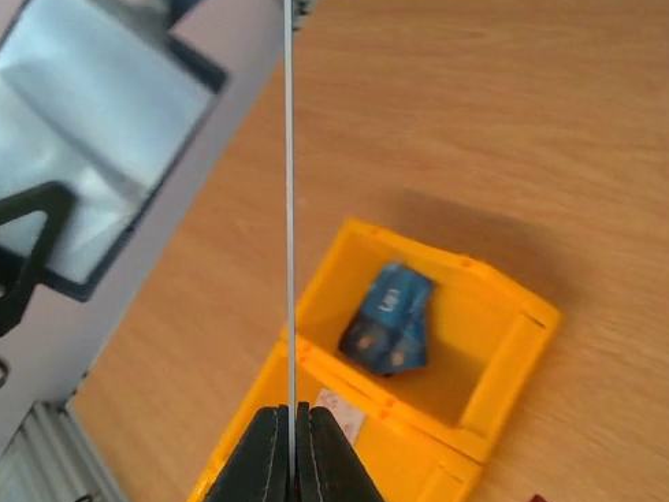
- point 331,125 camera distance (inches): 25.7
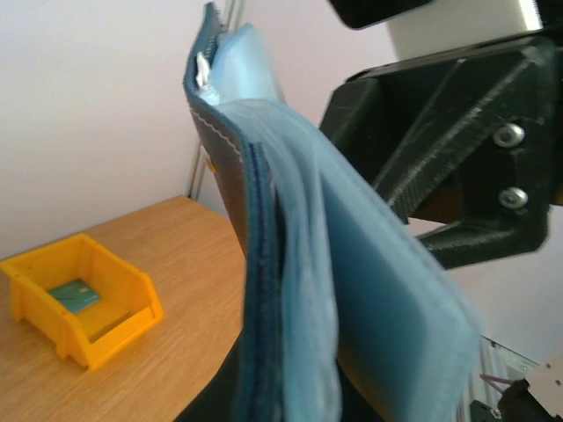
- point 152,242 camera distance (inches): 27.2
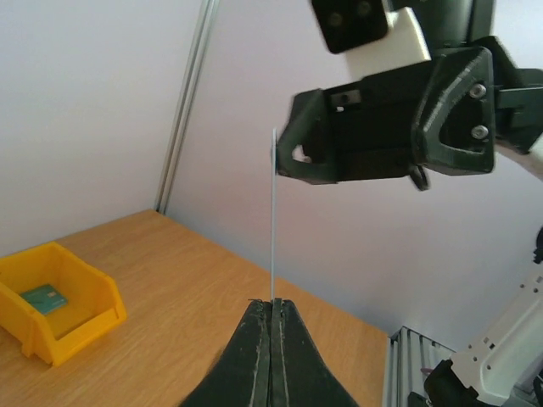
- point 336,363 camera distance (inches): 24.4
